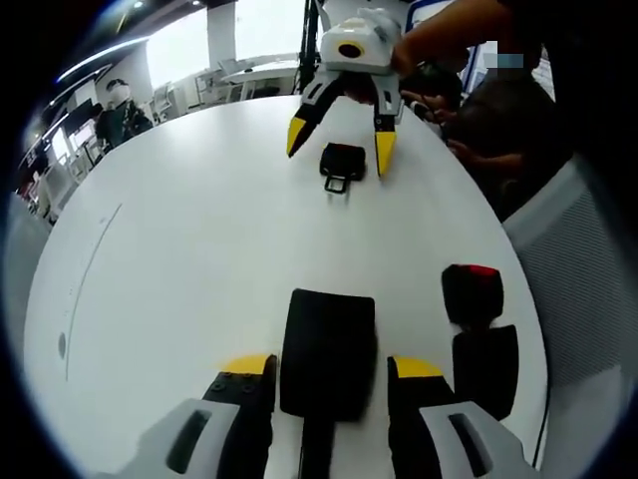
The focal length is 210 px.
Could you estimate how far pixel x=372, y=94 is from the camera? About 20.0 centimetres.
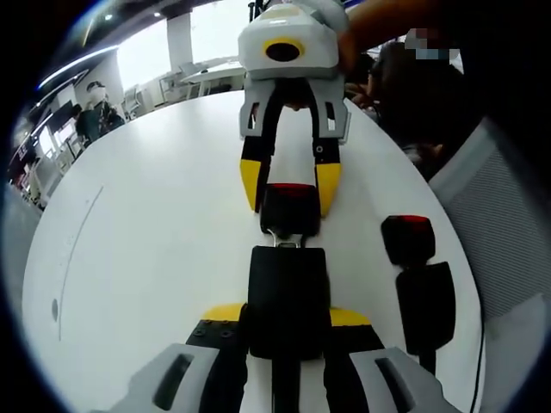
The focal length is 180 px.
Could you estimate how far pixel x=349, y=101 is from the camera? About 42.4 centimetres.
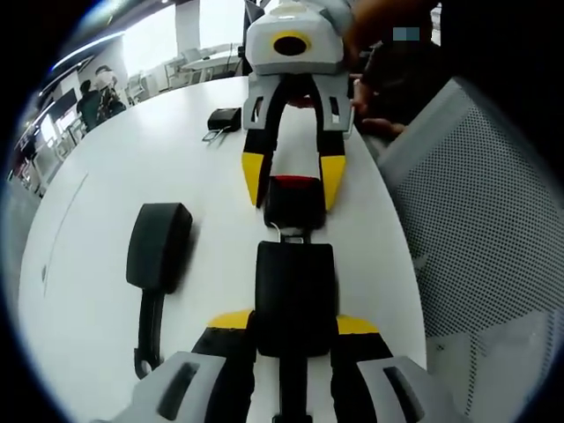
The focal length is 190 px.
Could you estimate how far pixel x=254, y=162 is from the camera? About 15.2 centimetres.
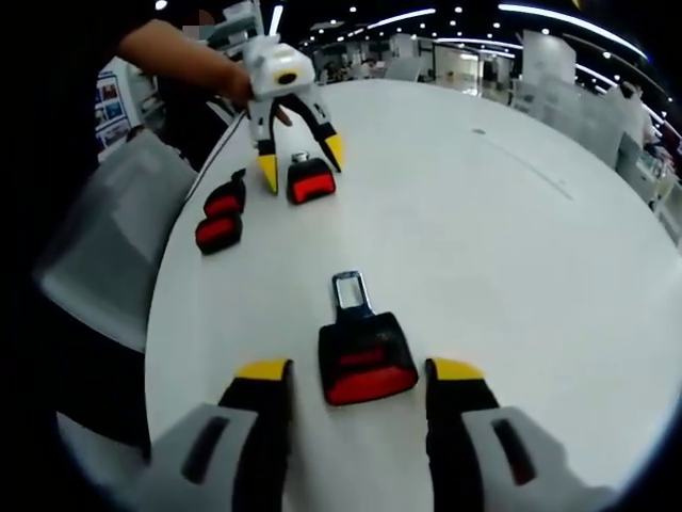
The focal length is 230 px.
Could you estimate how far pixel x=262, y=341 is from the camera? About 14.4 centimetres.
